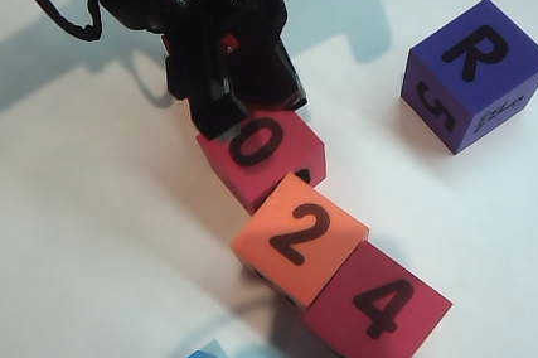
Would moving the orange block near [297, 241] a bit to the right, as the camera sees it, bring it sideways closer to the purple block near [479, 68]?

Yes.

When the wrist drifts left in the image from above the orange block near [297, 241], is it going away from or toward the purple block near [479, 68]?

Away from.

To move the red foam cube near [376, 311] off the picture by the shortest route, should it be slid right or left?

Right.

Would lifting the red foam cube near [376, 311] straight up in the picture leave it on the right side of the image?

Yes.

